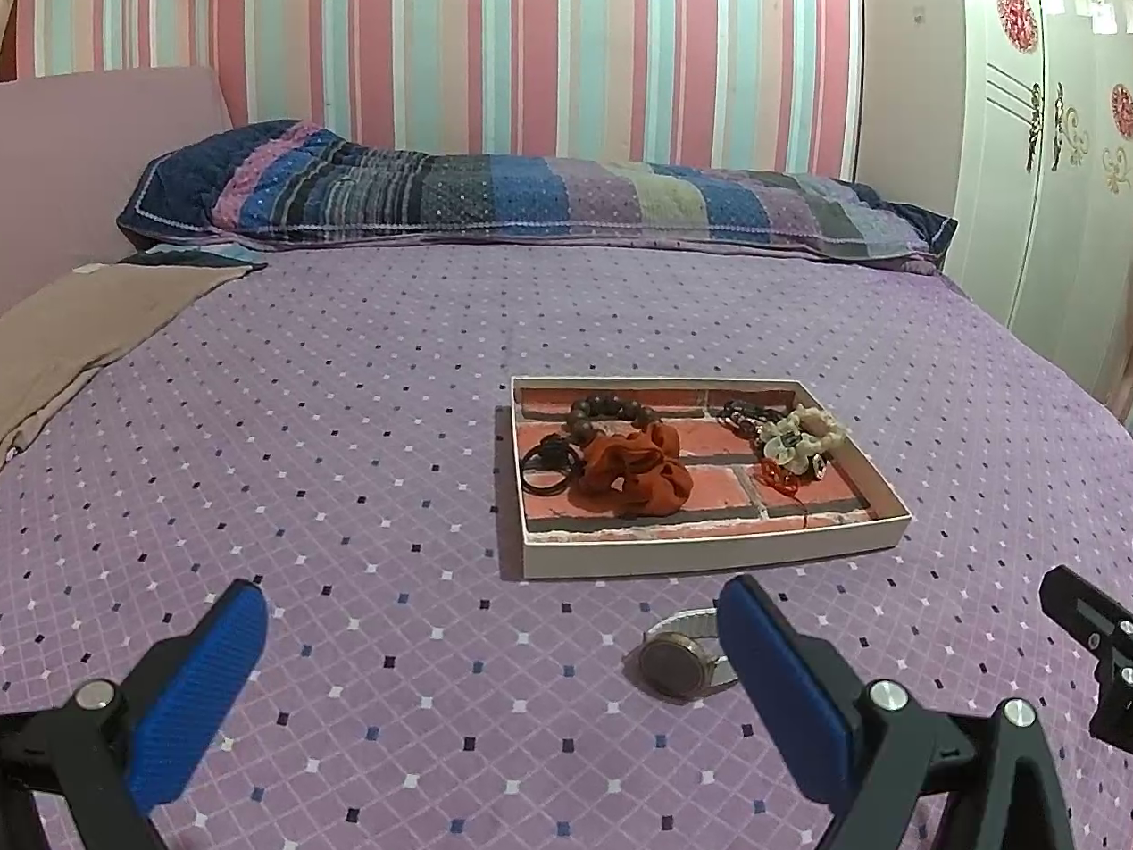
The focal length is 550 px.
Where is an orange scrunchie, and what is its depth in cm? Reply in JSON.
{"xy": [648, 466], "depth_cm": 40.7}
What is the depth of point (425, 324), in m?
0.759
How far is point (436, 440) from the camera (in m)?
0.515
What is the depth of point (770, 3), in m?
1.271
